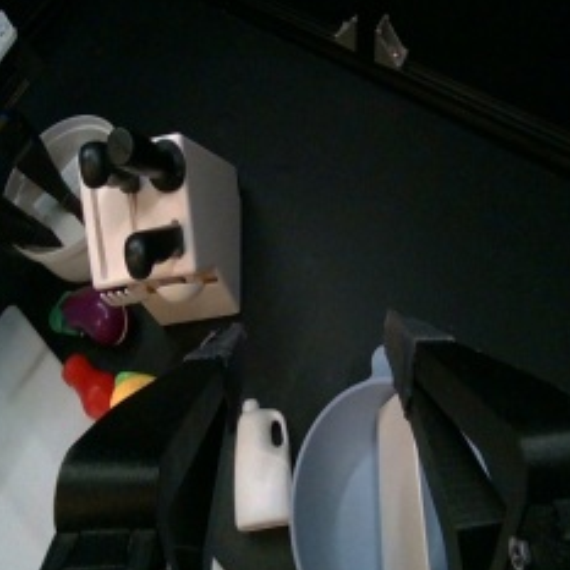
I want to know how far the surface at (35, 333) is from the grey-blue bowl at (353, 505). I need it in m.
Best guess: 0.320 m.
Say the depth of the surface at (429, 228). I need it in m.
It's 0.348 m away.
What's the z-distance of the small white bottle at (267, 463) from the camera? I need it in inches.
Depth: 11.1 in.
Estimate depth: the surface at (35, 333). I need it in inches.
Depth: 14.8 in.
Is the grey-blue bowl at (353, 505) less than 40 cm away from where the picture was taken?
yes
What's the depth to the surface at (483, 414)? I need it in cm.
Roughly 8.1 cm from the viewpoint.
